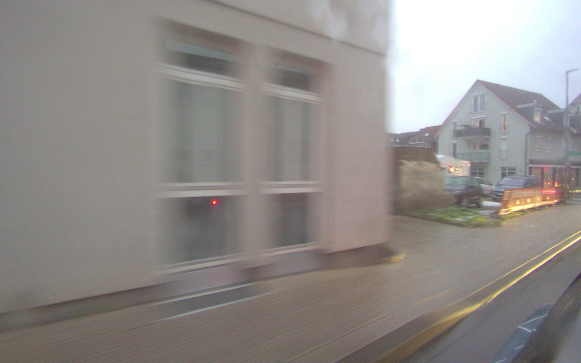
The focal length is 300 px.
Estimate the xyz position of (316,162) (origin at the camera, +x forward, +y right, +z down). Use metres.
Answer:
(4.52, 0.45, -0.23)

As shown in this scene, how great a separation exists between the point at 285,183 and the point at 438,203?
30.5ft

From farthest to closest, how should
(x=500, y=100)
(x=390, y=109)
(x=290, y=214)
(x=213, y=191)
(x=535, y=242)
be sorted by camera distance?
(x=500, y=100), (x=535, y=242), (x=390, y=109), (x=290, y=214), (x=213, y=191)

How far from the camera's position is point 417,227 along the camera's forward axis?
8405mm

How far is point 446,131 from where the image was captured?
133 ft

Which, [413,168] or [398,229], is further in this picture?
[413,168]

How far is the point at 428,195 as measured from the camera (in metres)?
11.2

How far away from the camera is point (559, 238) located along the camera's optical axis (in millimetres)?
7731

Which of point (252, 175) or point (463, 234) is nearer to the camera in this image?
point (252, 175)

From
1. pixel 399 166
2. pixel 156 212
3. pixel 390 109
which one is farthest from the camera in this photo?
pixel 399 166

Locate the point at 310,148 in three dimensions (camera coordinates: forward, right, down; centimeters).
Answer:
(460, 37, -43)

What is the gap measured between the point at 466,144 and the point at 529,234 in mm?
34507

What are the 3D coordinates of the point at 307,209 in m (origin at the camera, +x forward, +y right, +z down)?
(4.70, 0.32, 0.48)

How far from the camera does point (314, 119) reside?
448 cm

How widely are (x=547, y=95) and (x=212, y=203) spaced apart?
2112 inches

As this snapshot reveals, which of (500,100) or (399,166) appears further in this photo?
(500,100)

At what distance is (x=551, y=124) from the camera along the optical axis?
31682 mm

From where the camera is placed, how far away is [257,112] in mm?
3697

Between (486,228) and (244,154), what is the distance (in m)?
8.30

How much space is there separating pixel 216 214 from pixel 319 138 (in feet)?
5.98

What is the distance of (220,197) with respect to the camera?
3.87 m

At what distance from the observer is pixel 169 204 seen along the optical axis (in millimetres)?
3332

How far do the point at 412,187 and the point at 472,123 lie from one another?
32.5 metres
